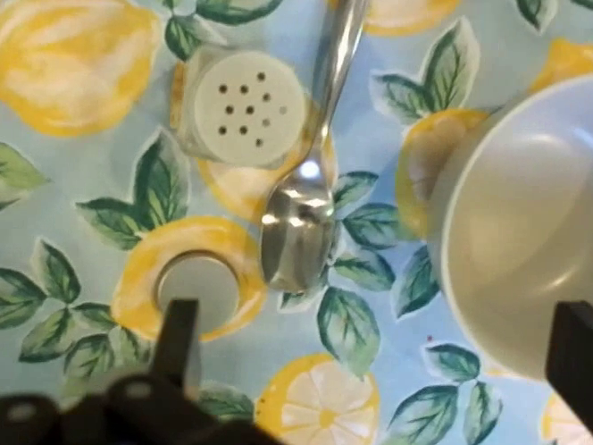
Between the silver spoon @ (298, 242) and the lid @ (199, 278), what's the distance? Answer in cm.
Around 5.5cm.
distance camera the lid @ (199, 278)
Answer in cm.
About 33.2cm.
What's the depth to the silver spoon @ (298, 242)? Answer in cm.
Maybe 32.2cm.
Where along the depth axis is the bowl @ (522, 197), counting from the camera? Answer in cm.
Estimated at 35.7cm.
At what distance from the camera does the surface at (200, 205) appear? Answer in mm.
I'd estimate 330mm.
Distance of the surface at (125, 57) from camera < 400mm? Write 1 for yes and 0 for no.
1
